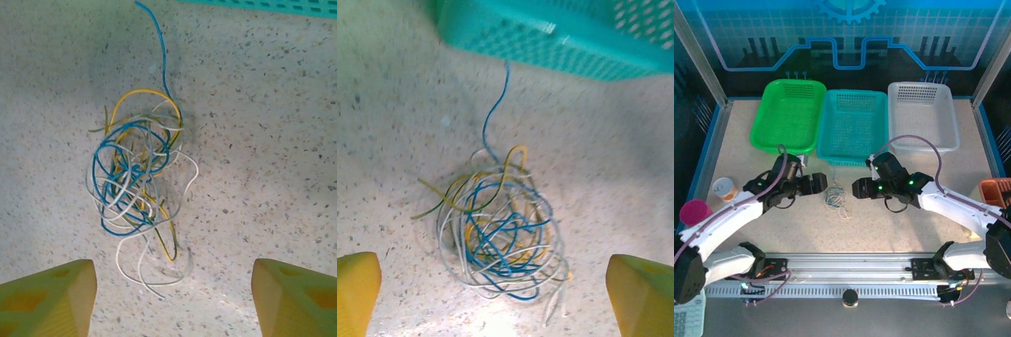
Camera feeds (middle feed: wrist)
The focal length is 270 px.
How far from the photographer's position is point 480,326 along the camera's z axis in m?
0.211

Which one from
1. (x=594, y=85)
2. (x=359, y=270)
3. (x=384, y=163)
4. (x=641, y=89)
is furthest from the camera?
(x=641, y=89)

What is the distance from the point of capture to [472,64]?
0.227 metres

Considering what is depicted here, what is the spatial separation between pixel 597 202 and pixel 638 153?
9.2 centimetres

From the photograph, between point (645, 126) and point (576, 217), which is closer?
point (576, 217)

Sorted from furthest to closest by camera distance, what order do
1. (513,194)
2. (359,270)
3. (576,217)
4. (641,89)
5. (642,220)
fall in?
(641,89) > (642,220) > (576,217) > (513,194) > (359,270)

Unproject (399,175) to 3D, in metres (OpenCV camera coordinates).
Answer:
(-0.076, 0.005, 0.189)

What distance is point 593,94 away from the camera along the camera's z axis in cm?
29.9

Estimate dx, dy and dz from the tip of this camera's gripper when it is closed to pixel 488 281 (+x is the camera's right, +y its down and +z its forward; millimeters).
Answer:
(-9, 56, 124)

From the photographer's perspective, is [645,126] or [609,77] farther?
[645,126]

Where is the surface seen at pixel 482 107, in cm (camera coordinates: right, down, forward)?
(-1.9, -5.1, 22.9)

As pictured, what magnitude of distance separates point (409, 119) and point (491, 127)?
68mm

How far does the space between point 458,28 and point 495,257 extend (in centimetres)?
16.6

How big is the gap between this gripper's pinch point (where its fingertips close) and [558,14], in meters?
0.121

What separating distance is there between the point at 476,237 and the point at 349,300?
14.1 cm

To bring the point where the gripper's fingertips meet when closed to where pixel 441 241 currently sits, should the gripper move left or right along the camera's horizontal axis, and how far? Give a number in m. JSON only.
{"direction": "left", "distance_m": 0.043}

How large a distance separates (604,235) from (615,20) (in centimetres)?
23.2

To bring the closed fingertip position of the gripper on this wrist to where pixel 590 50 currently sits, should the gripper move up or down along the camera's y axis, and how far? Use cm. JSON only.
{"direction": "up", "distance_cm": 9.8}

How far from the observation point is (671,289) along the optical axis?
70 millimetres

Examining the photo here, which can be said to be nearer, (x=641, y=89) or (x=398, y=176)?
(x=398, y=176)

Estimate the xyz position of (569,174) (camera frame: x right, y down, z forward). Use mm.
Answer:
(62, 6, 272)

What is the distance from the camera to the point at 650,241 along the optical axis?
0.326m

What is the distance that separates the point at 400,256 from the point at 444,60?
0.152 metres

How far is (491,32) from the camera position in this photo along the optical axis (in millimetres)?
173

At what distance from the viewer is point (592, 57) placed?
0.214 meters

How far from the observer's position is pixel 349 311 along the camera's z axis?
0.242 feet

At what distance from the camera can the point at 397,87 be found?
0.637ft
